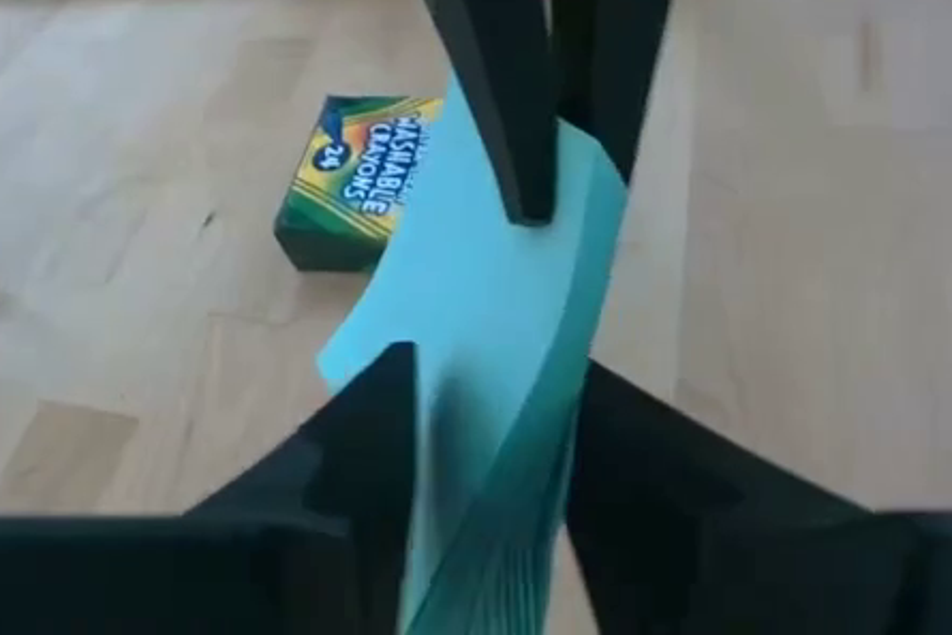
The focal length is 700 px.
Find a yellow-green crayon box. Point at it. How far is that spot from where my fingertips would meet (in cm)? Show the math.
Where the fingertips would meet: at (482, 378), depth ≈ 11.0 cm
Yellow-green crayon box: at (366, 142), depth ≈ 27.0 cm
Ahead = object depth - fingertip depth = 27.0 - 11.0 = 16.0 cm
Right of the fingertips ≈ -3.0 cm
Down from the fingertips ≈ -6.4 cm
Straight-line distance = sqrt(ahead^2 + right^2 + down^2) = sqrt(16.0^2 + (-3.0)^2 + (-6.4)^2) = 17.5 cm
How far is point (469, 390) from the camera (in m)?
0.102
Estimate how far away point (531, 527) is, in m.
0.096
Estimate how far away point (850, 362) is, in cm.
20.8
